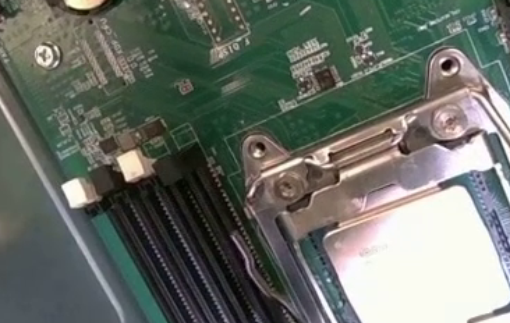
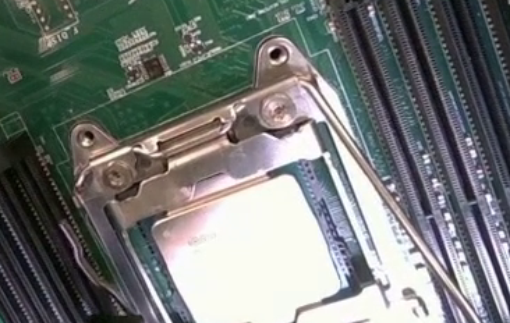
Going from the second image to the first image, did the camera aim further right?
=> no
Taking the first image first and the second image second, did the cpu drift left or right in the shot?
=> left
